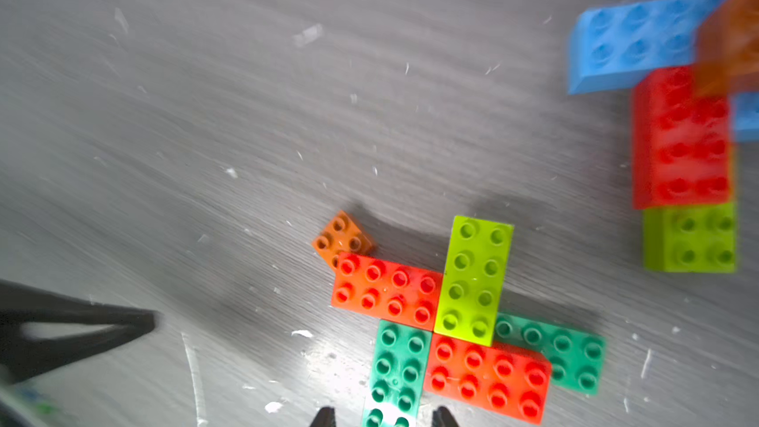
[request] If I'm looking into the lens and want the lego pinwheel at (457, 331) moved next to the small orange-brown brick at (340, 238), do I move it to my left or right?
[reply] right
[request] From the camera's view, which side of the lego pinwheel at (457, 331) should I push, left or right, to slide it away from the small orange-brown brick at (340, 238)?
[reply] left
